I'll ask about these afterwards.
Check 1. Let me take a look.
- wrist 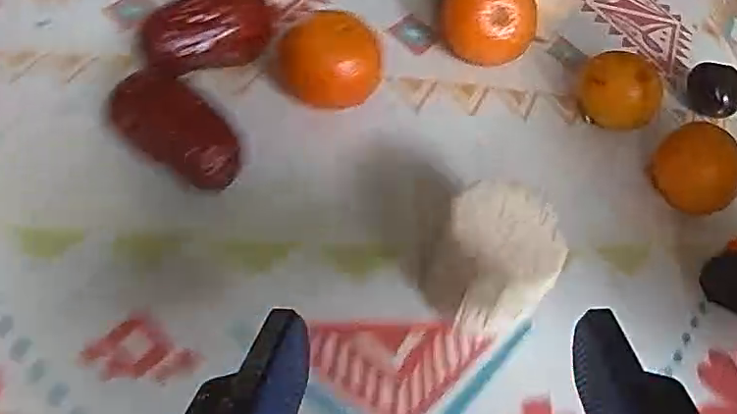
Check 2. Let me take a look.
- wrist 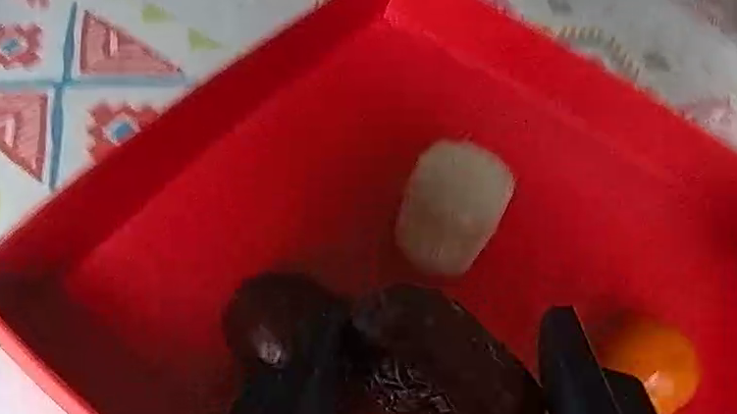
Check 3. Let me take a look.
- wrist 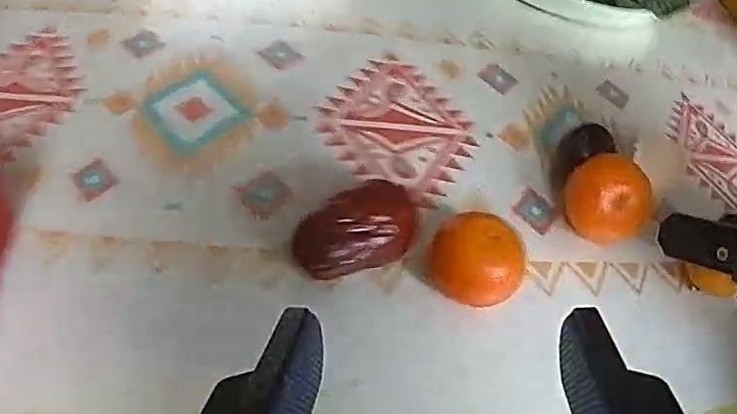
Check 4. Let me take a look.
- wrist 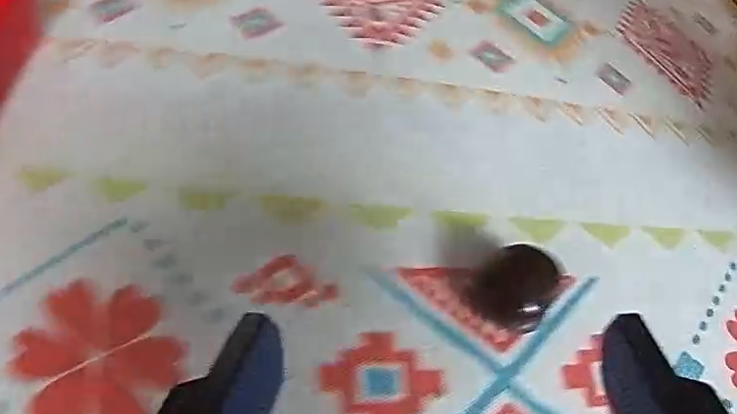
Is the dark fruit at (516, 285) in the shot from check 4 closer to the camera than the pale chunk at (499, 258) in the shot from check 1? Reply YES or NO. NO
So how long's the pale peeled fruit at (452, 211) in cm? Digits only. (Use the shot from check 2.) 4.5
